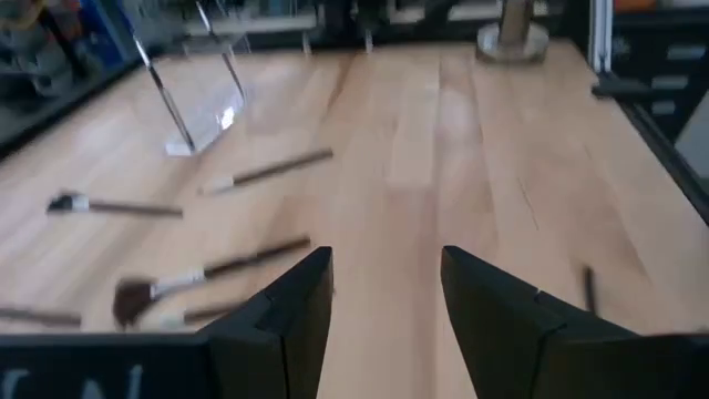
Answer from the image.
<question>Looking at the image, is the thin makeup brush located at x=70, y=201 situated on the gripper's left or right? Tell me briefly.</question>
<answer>That's left.</answer>
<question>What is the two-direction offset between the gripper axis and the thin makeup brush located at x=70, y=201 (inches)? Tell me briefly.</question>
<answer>Move 12.0 inches to the left and 2.6 inches down.</answer>
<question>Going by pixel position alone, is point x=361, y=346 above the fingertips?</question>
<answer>No.</answer>
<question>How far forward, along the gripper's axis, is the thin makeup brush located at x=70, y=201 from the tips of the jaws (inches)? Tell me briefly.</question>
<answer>About 9.6 inches, forward only.</answer>
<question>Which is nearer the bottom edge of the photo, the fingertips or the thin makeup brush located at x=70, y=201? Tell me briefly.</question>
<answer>The fingertips are nearer the bottom of the photo than the thin makeup brush located at x=70, y=201.</answer>
